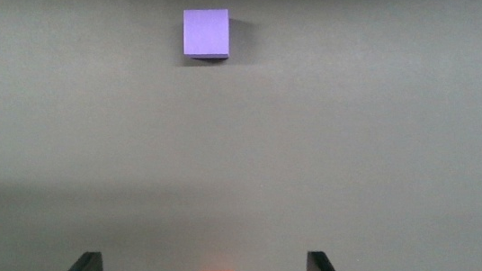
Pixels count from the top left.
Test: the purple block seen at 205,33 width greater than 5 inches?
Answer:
No
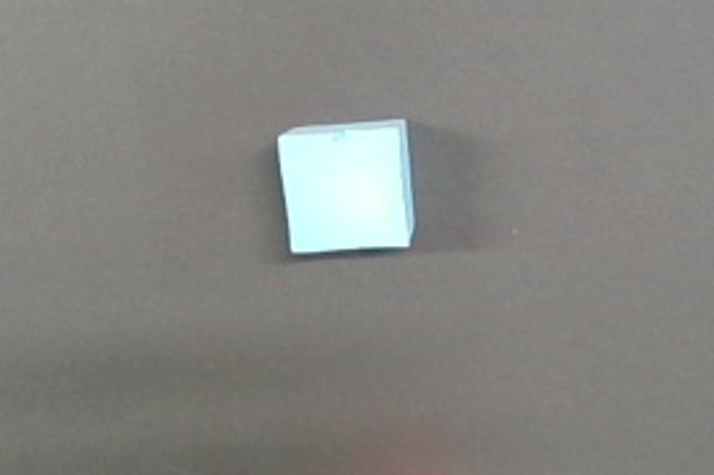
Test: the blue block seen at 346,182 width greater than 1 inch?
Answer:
Yes
